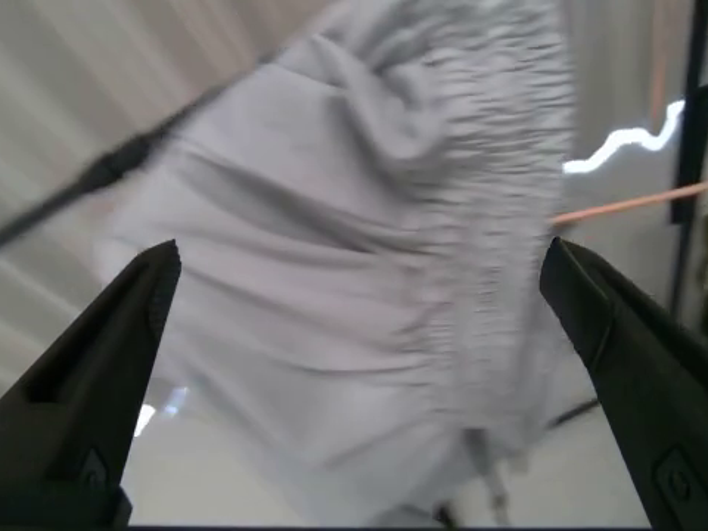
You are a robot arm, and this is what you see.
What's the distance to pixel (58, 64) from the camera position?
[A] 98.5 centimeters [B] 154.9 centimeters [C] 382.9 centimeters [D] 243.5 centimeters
[A]
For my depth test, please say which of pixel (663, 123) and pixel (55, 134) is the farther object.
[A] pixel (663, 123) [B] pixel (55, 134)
[A]
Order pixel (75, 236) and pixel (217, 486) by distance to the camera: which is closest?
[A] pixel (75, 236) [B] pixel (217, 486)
[A]
